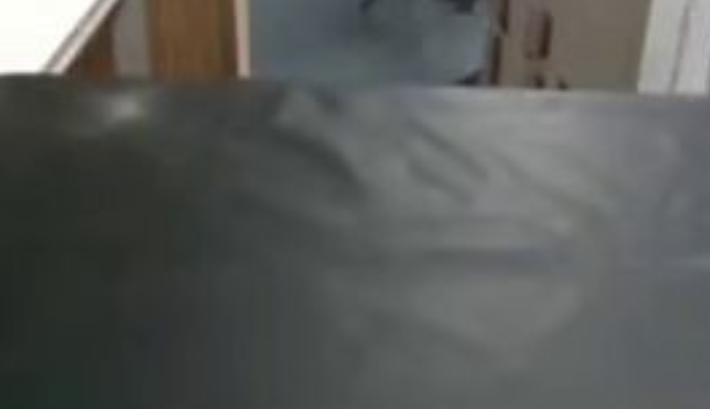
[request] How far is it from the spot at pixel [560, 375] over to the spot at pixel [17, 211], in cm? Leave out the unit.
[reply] 26.2
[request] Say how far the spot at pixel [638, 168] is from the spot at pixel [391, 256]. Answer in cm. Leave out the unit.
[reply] 16.7
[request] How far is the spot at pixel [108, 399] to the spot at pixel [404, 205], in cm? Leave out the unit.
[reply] 18.3
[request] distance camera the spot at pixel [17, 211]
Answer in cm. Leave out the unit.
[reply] 42.0
